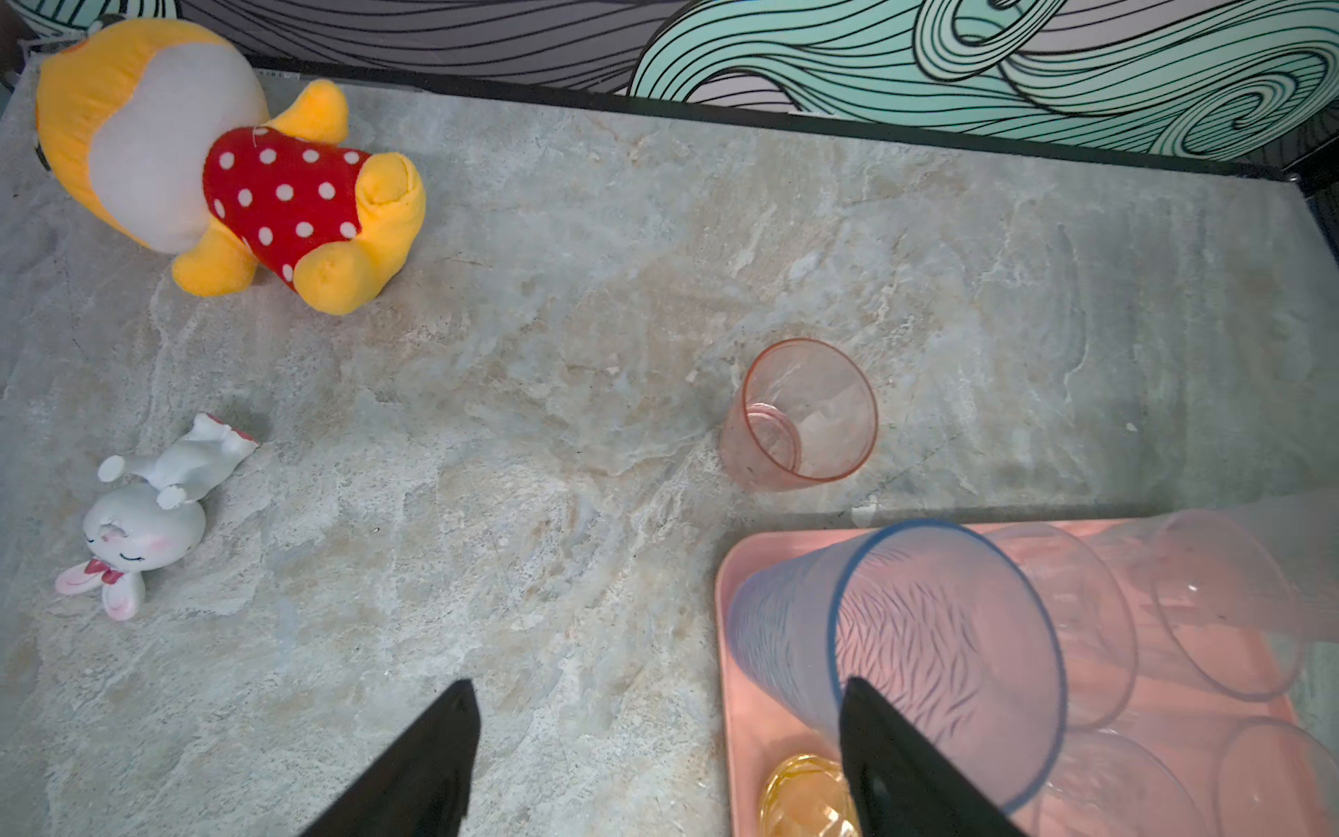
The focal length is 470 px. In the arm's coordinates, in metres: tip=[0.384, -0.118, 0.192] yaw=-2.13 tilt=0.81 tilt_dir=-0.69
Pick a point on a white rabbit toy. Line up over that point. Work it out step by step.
White rabbit toy: at (145, 522)
Where the gripper would land: (611, 640)
Error right in the image ≈ -0.223 m
Error up in the image ≈ 0.054 m
Image right, in the arm's axes = (cos(yaw), sin(yaw)) = (cos(-2.13), sin(-2.13)) = (-0.531, -0.848)
Image up, in the arm's axes = (-sin(yaw), cos(yaw)) = (0.848, -0.531)
Move = error right · image right + error up · image up = -0.223 · (-0.531, -0.848) + 0.054 · (0.848, -0.531) = (0.164, 0.160) m
Target = tip + move = (0.384, -0.118) + (0.164, 0.160) = (0.548, 0.042) m
Length of the move = √(0.164² + 0.160²) = 0.229 m
Lined up before the move (within 0.02 m)? 0.229 ≥ 0.02, so no
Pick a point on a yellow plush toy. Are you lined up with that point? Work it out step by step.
Yellow plush toy: at (217, 166)
Where the gripper would land: (611, 640)
Error right in the image ≈ -0.216 m
Error up in the image ≈ 0.223 m
Image right, in the arm's axes = (cos(yaw), sin(yaw)) = (cos(-2.13), sin(-2.13)) = (-0.531, -0.848)
Image up, in the arm's axes = (-sin(yaw), cos(yaw)) = (0.848, -0.531)
Move = error right · image right + error up · image up = -0.216 · (-0.531, -0.848) + 0.223 · (0.848, -0.531) = (0.304, 0.065) m
Target = tip + move = (0.384, -0.118) + (0.304, 0.065) = (0.688, -0.053) m
Length of the move = √(0.304² + 0.065²) = 0.311 m
Lined up (within 0.02 m)? 0.311 ≥ 0.02, so no
